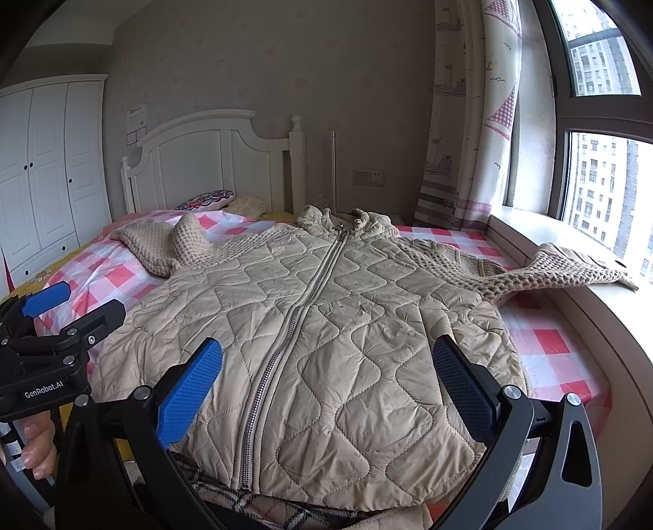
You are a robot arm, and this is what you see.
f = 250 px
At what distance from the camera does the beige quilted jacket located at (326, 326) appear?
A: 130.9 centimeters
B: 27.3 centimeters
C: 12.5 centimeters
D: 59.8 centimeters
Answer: B
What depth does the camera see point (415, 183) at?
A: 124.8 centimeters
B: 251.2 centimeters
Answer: A
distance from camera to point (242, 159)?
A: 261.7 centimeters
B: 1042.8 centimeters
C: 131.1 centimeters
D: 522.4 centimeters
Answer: C
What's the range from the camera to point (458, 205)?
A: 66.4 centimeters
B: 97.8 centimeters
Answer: A
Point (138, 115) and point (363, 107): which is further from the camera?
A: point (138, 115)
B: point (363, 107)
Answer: A
